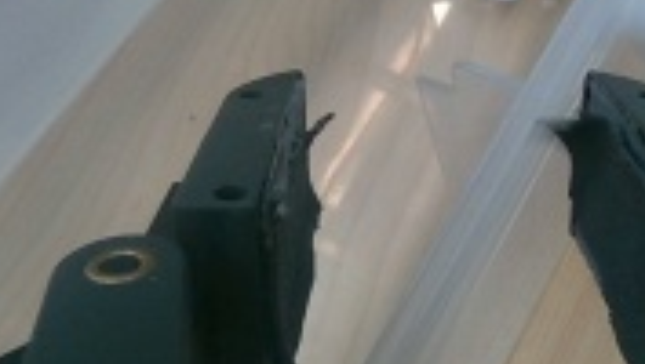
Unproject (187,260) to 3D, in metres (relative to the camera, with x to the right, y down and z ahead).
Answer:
(-0.013, 0.008, 0.079)

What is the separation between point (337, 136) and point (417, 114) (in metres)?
0.024

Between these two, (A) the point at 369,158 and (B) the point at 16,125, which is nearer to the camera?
(A) the point at 369,158

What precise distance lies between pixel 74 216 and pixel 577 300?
0.471 ft

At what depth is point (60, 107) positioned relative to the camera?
25.7 centimetres

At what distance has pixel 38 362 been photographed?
0.211 ft

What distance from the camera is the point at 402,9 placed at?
0.794 feet

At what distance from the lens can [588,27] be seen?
10.3 centimetres

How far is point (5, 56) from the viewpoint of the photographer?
0.895ft

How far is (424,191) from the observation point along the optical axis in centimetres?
21.4

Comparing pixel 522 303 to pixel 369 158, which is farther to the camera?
pixel 369 158

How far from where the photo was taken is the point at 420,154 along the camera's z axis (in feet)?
0.718

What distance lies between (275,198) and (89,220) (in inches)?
6.40

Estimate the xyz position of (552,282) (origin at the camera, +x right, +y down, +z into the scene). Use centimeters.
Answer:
(5.8, 2.5, 19.4)

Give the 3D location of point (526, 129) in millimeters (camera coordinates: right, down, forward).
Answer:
(27, -7, 102)

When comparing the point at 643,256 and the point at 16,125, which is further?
the point at 16,125

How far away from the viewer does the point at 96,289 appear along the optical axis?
0.073 metres

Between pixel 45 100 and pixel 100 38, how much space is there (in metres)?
0.027

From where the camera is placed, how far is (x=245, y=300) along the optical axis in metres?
0.082

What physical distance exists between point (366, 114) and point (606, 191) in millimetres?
138

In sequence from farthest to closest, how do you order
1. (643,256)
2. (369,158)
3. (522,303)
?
1. (369,158)
2. (522,303)
3. (643,256)

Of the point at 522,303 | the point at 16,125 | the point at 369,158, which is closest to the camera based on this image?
the point at 522,303

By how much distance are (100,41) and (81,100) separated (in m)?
0.023
